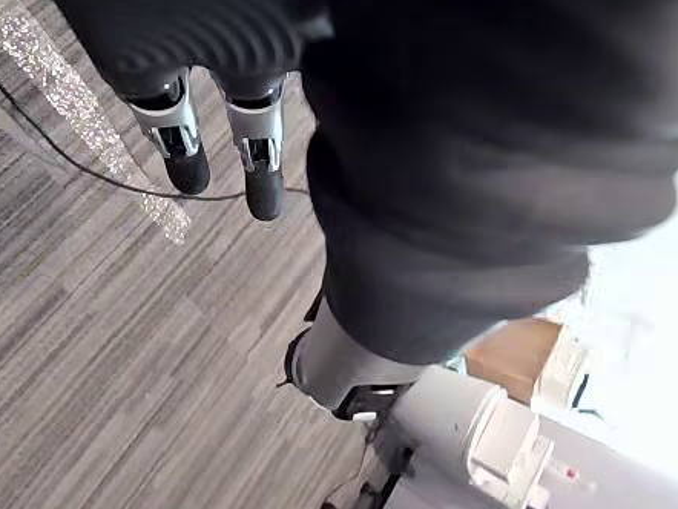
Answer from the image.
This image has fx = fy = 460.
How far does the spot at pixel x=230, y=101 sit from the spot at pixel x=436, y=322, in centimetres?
9.1
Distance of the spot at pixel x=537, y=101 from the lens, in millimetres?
43
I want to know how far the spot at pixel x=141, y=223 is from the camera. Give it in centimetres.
84.2
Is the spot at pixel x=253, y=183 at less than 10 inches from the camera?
yes
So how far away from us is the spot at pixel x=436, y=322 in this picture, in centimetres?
7.1
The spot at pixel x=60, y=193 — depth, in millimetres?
717
